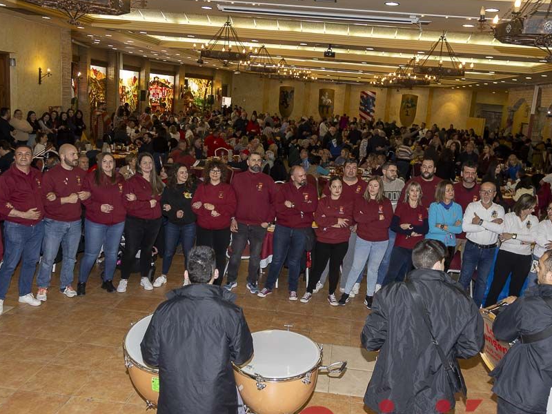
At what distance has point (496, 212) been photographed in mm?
5514

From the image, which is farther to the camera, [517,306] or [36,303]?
[36,303]

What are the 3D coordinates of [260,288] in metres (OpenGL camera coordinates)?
(-0.19, -1.03, -6.41)

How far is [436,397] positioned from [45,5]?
16.4 feet

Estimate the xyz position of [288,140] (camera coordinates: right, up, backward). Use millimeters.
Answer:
(466, 2384, -18017)

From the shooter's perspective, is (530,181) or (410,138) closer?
(530,181)

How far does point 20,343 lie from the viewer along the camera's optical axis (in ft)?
15.4

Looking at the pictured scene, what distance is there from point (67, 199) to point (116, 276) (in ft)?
5.01

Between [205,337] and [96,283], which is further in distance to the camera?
[96,283]

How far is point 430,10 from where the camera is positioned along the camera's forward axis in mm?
7718

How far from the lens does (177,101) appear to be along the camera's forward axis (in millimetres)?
28071

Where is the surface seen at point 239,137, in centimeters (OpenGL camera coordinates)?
(-102, 193, -1408)

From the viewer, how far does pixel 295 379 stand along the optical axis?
2.97 metres

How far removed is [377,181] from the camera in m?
5.63

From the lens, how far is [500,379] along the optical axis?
2.93 meters

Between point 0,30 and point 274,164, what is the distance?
26.1ft

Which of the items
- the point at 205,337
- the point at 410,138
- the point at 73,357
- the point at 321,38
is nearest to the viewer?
the point at 205,337

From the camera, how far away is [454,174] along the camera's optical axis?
41.6 feet

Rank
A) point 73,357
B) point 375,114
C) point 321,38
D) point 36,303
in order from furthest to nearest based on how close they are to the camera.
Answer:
point 375,114 → point 321,38 → point 36,303 → point 73,357

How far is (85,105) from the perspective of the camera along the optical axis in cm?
1934

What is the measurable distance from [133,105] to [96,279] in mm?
18311

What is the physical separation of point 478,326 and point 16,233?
14.7 ft

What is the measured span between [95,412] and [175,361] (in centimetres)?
172
